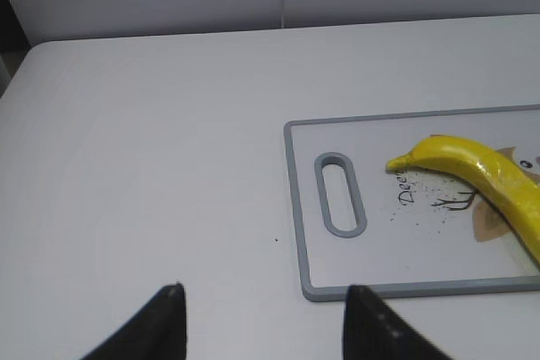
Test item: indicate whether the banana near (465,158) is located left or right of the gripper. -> right
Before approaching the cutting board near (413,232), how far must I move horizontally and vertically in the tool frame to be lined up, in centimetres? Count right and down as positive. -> 14.0, 9.5
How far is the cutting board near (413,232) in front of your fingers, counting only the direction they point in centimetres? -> 26.7
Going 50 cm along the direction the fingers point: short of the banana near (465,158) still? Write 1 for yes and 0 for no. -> 0
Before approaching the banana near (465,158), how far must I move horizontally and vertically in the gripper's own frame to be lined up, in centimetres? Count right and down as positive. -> 19.4, 3.6
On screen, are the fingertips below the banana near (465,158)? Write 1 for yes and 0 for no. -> 1
